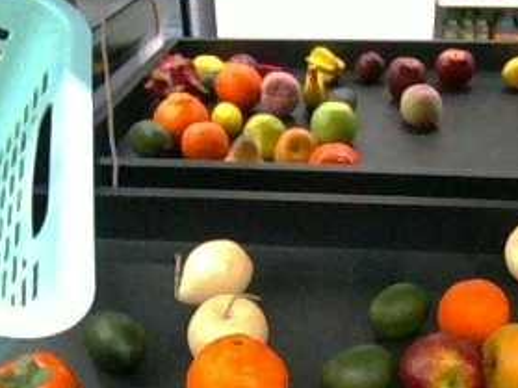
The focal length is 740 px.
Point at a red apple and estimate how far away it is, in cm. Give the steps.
Location: (440, 368)
Edge pixels: (400, 373), (483, 373)
Size in the image = 483 - 400 = 83 px
Actual size ≈ 8.1 cm
Distance = focal length × actual size / size in the image = 740 × 8.1 / 83 = 72.2 cm
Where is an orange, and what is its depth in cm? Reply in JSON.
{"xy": [238, 381], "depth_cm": 67.0}
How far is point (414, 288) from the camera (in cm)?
85.4
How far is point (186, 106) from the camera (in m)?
1.360
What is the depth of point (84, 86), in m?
0.442
